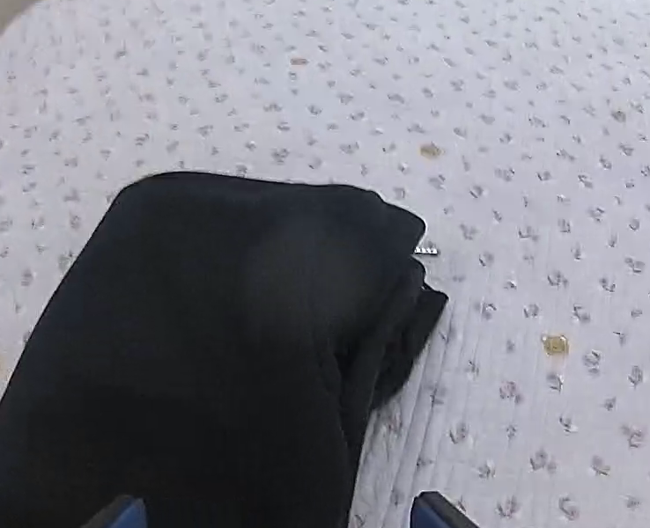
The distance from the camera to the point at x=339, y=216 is 0.470 m.
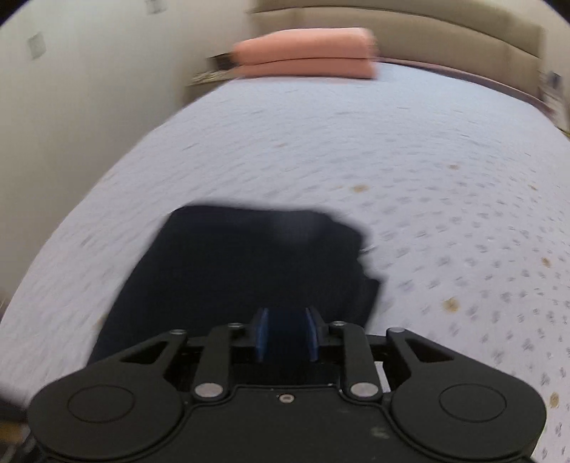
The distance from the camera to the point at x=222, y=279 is 0.235 m.
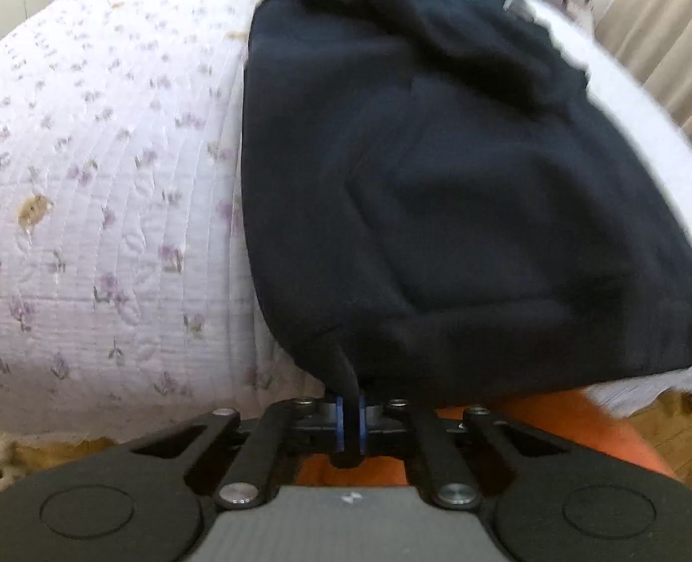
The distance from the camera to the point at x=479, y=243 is 0.190 m.
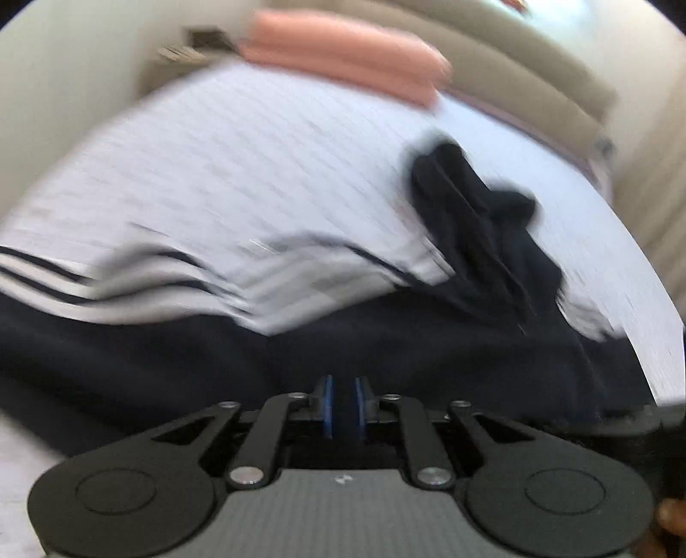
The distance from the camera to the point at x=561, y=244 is 0.497 m.
